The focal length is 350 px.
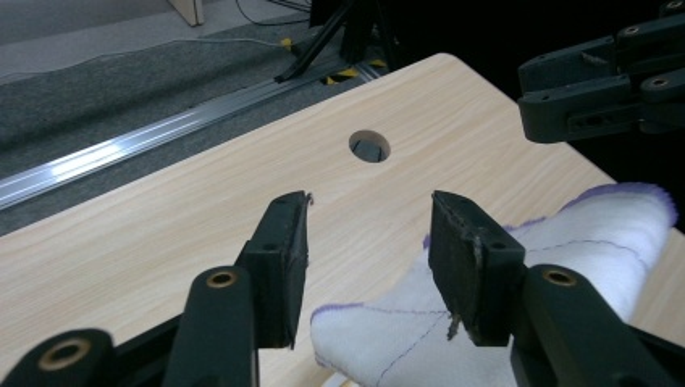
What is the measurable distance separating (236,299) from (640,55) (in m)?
0.207

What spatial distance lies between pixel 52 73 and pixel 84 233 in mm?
1211

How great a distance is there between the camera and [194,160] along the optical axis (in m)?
0.345

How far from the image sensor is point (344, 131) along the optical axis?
406 millimetres

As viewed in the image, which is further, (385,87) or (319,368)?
(385,87)

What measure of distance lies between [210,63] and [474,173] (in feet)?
3.985

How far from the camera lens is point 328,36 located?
51.06 inches

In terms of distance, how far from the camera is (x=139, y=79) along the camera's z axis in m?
1.205

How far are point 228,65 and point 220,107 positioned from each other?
0.237m

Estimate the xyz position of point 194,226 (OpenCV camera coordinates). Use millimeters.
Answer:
(-130, 29, 307)

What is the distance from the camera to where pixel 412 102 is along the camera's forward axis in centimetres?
46.0

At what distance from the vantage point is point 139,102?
1.152m

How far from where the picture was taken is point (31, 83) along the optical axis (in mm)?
1100

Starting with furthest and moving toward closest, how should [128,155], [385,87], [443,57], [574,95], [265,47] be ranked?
[265,47] → [128,155] → [443,57] → [385,87] → [574,95]

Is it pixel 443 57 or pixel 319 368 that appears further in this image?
pixel 443 57

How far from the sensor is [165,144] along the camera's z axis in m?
1.090

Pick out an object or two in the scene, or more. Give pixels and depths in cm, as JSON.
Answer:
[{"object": "cloth", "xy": [587, 257], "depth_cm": 12.9}]

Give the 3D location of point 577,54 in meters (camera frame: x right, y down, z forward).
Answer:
(0.115, -0.068, 0.170)
